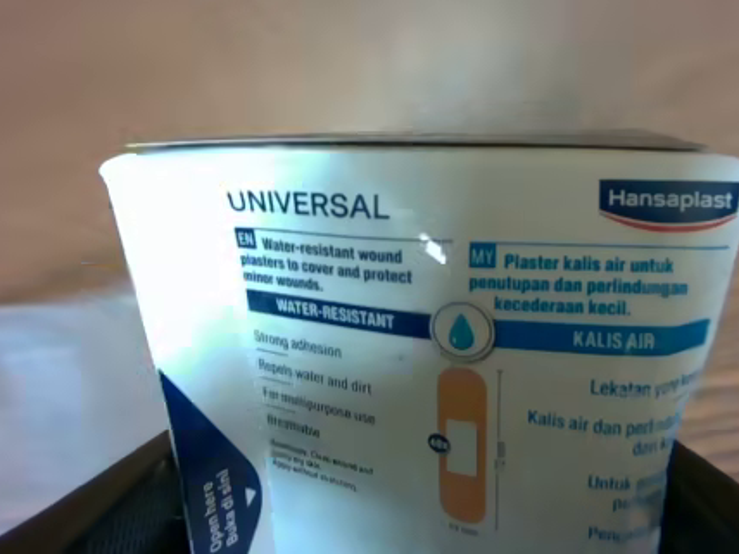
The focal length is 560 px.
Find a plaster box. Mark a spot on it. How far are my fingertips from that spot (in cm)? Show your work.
Where the fingertips would meet: at (406, 447), depth ≈ 9.5 cm
Plaster box: at (448, 363), depth ≈ 7.1 cm
Forward = object depth − fingertip depth = 7.1 − 9.5 = -2.4 cm
Right of the fingertips ≈ 0.5 cm
Down from the fingertips ≈ -1.9 cm
Total distance = √(forward² + right² + down²) = √((-2.4)² + 0.5² + (-1.9)²) = 3.1 cm
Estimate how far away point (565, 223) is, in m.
0.063
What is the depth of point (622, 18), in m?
0.189
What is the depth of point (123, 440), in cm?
23.1
